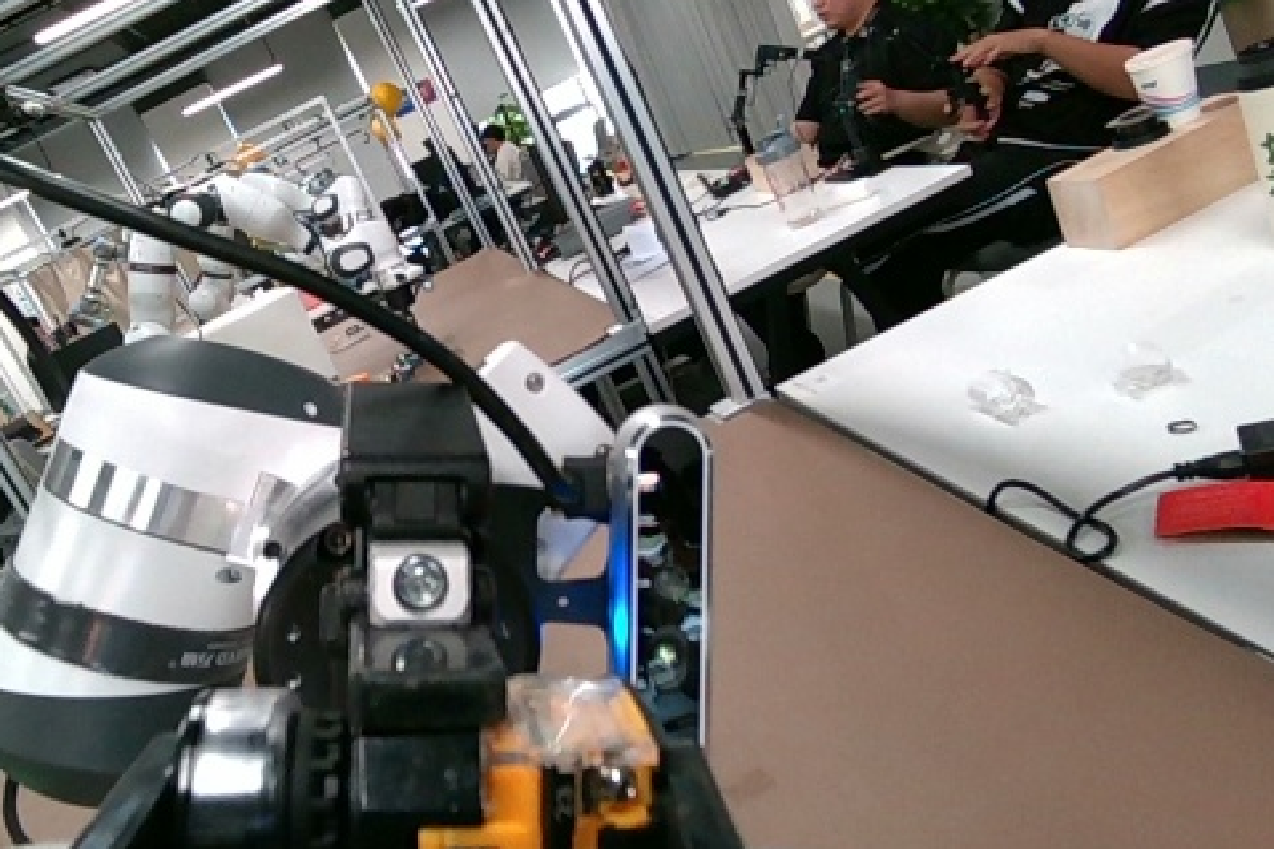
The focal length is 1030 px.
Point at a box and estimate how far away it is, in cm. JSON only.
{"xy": [1121, 195], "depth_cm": 120.3}
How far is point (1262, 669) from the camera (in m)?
0.566
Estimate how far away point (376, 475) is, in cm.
16.8
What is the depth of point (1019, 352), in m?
1.083
